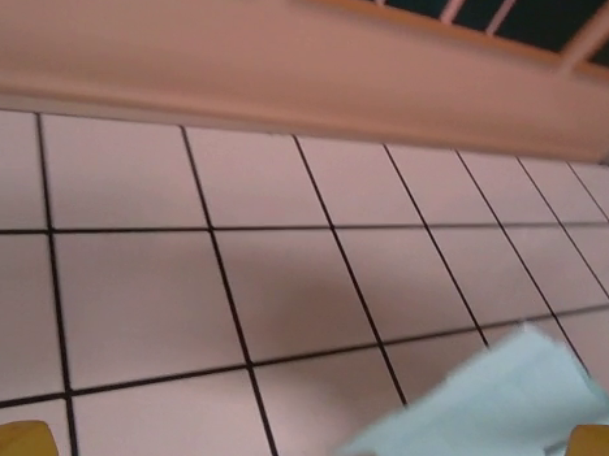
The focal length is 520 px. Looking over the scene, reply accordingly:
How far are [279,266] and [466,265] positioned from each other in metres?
0.182

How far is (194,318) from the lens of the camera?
1.002ft

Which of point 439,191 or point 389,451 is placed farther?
point 439,191

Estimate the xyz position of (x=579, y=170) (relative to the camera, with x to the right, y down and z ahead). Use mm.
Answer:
(352, -73, 660)

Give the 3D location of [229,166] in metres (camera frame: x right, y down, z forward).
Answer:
(-0.057, -0.046, 0.396)

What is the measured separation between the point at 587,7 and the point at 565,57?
2.26 inches

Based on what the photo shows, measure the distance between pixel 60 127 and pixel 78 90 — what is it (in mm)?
43

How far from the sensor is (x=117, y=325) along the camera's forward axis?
11.16 inches

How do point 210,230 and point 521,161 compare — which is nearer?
point 210,230

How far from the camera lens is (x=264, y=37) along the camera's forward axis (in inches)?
15.92

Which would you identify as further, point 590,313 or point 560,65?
point 560,65

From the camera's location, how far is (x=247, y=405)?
0.287m

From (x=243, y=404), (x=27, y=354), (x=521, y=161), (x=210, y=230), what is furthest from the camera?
(x=521, y=161)

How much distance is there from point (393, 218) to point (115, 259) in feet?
0.768

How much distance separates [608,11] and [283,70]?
0.327 meters

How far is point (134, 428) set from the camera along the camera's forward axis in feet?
0.834

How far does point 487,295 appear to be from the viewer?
0.434m

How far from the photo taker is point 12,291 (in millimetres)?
270

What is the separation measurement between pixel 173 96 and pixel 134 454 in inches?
10.91

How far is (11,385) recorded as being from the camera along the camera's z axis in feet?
0.796

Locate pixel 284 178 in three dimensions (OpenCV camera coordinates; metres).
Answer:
(-0.016, -0.039, 0.414)

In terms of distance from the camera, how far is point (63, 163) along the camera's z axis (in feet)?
1.096

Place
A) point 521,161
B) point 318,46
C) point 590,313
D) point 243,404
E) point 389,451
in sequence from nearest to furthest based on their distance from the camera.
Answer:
point 389,451 → point 243,404 → point 318,46 → point 590,313 → point 521,161
